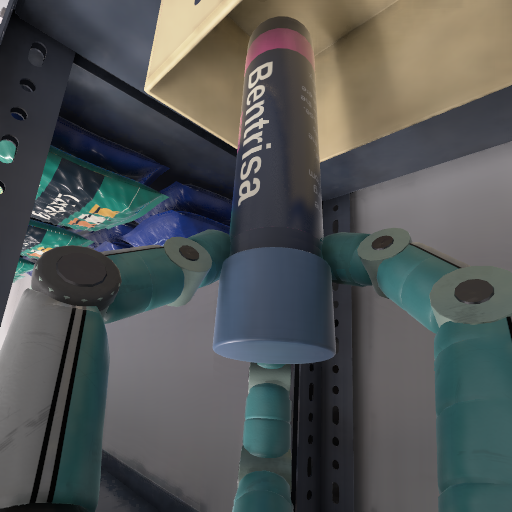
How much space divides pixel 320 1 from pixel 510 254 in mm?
329

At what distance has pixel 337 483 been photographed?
1.391 ft

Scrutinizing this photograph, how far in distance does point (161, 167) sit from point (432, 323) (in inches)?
16.76

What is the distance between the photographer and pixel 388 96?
220 mm

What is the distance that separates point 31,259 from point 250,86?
3.937 feet

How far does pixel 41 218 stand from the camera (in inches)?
18.36

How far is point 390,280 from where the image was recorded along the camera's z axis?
0.303 ft

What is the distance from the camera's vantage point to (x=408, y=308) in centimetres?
8.7

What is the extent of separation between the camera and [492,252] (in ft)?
1.275

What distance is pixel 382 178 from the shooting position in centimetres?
46.9

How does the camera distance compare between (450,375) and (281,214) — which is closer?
(450,375)

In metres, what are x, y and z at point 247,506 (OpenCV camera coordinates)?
(-0.003, 0.075, 0.100)

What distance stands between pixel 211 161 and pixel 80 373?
425 mm

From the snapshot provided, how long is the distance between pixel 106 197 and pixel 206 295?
0.412 metres

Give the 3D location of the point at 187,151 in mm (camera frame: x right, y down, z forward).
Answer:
(-89, -136, 437)

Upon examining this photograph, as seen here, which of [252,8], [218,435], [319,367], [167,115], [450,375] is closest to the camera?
[450,375]

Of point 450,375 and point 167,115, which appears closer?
point 450,375

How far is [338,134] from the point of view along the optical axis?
0.795 feet

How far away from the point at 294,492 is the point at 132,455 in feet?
1.890

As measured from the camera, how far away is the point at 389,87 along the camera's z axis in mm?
221

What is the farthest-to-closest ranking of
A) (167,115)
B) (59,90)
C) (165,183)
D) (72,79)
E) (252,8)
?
(165,183) → (167,115) → (72,79) → (59,90) → (252,8)

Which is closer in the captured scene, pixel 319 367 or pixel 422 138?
pixel 422 138

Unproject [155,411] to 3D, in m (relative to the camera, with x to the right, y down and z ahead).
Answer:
(-0.241, 0.372, 0.804)
